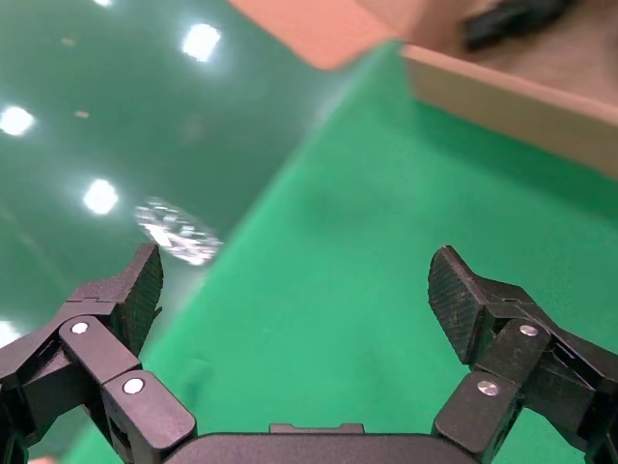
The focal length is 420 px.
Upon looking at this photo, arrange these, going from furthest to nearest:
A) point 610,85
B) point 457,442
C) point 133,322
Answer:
1. point 610,85
2. point 133,322
3. point 457,442

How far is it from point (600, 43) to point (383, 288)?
179 millimetres

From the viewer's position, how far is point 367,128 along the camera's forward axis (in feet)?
0.93

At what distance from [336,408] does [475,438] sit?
0.18m

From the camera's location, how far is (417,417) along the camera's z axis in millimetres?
230

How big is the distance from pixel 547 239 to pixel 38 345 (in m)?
0.23

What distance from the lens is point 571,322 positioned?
21.8 cm

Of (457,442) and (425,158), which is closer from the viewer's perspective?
(457,442)

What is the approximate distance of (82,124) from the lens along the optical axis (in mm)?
399

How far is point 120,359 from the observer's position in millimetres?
89

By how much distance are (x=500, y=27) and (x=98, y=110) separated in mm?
347

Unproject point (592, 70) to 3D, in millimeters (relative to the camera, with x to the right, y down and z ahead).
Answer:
(153, -88, 243)

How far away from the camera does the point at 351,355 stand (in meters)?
0.25

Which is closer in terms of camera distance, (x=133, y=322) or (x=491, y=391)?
(x=491, y=391)

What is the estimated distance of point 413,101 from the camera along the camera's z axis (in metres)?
0.28

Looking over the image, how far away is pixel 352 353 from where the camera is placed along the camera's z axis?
250 millimetres

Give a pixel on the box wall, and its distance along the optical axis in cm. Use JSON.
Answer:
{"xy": [535, 101], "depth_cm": 21.3}

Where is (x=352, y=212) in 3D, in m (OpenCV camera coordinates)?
(0.027, -0.013, 0.273)
